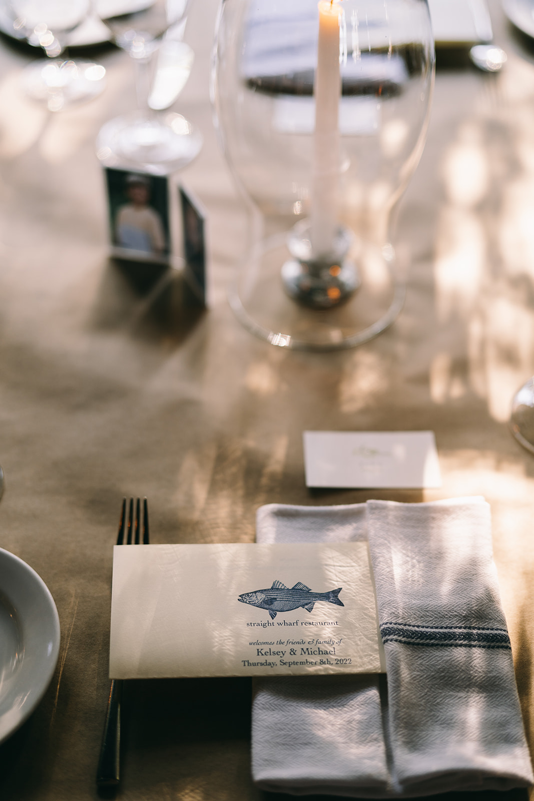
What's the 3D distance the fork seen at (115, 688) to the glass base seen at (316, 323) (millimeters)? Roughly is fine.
347

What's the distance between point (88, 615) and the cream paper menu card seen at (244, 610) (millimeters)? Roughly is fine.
101

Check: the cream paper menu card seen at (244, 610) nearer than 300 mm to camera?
No.

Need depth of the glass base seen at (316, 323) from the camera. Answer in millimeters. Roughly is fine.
859

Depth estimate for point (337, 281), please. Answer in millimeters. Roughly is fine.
878

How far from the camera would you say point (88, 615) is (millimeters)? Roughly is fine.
673

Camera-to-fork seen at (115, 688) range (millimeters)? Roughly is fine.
625

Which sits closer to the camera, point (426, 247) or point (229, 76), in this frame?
point (229, 76)

